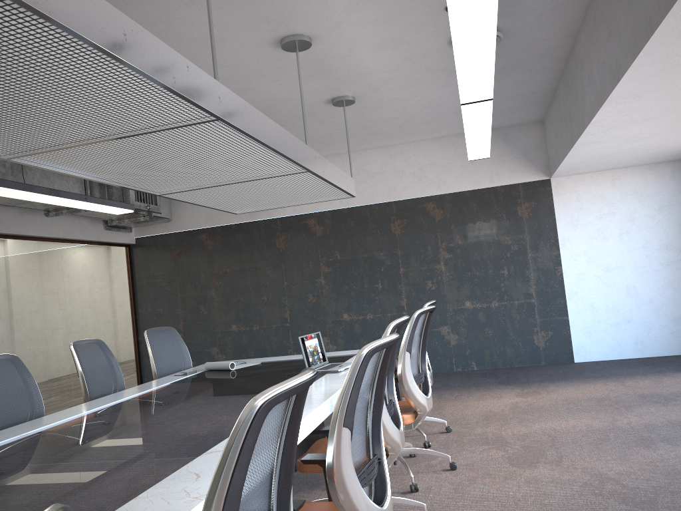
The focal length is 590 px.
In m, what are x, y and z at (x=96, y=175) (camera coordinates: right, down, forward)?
(-1.70, -0.55, 4.11)

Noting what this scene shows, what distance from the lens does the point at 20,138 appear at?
308 centimetres

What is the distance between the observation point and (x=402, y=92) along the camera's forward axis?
248 inches

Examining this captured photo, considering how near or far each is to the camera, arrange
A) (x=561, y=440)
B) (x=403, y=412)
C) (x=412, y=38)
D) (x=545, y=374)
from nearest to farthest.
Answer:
(x=403, y=412)
(x=561, y=440)
(x=412, y=38)
(x=545, y=374)

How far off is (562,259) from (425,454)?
4819 millimetres

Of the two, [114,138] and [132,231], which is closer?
[114,138]

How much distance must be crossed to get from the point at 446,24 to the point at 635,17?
1581 millimetres

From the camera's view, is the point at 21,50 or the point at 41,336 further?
the point at 41,336

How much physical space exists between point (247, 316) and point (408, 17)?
5.75m

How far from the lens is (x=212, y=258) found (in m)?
9.33

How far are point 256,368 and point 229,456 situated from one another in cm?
394

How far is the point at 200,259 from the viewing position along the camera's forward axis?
937cm

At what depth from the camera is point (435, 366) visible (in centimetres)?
846

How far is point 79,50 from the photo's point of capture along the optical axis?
7.04ft

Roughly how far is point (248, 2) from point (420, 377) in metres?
2.83

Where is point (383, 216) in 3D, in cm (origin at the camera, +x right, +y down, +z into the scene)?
(63, -57, 870)

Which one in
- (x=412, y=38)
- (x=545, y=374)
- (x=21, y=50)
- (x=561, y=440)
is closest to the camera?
(x=21, y=50)

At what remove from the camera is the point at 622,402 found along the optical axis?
5.54m

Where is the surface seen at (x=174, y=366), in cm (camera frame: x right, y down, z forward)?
(-162, 108, 576)

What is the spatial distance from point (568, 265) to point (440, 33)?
4.40 metres

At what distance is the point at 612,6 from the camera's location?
3.96m

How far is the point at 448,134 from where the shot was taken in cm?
835

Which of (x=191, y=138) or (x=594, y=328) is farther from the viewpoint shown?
(x=594, y=328)
